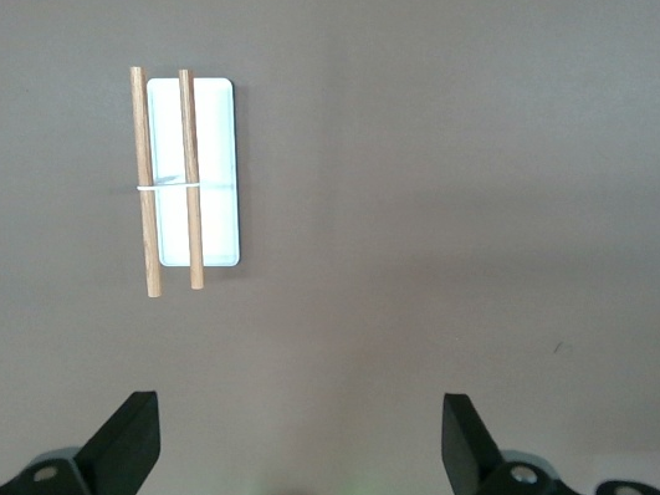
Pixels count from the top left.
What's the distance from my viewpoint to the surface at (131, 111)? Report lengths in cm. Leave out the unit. 61.1
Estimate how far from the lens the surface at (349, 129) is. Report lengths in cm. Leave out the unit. 61.6
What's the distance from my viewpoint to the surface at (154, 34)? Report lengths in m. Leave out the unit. 0.591
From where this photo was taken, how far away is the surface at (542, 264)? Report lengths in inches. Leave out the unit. 25.7
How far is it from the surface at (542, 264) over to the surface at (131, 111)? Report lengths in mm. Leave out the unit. 580
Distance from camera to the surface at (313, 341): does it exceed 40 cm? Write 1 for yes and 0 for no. 1
